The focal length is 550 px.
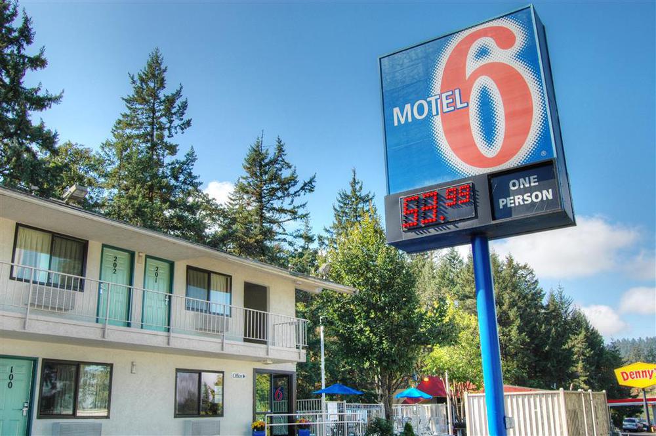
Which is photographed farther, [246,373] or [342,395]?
[342,395]

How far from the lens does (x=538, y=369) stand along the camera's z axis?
50.8m

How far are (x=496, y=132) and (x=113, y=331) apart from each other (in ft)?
35.0

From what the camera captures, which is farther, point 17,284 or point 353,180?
point 353,180

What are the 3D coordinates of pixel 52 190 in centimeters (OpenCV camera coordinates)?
(-1480, -150, 2972)

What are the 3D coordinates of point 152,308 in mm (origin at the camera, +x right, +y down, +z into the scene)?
(-5299, 2724, 16688)

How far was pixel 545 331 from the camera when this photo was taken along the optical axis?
51.1 meters

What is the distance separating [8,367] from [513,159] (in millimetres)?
12677

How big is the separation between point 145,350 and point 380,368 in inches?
509

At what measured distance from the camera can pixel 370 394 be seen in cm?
3709

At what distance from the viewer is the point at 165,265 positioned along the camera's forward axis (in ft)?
58.0

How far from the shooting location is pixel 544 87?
12.3 meters

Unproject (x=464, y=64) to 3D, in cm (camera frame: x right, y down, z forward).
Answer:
(329, -371, 1331)

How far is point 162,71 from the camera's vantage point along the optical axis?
40.1 m

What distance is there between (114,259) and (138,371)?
3.35m

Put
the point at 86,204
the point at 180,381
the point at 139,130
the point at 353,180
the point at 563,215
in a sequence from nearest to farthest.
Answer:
1. the point at 563,215
2. the point at 180,381
3. the point at 86,204
4. the point at 139,130
5. the point at 353,180

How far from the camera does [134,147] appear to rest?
3738 centimetres

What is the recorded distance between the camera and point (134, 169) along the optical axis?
1391 inches

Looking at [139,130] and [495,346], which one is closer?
[495,346]

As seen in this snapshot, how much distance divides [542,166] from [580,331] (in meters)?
48.2

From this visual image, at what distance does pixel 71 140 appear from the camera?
39594 mm

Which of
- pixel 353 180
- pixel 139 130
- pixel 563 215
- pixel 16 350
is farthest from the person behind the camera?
pixel 353 180

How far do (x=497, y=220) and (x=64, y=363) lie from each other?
11377 mm
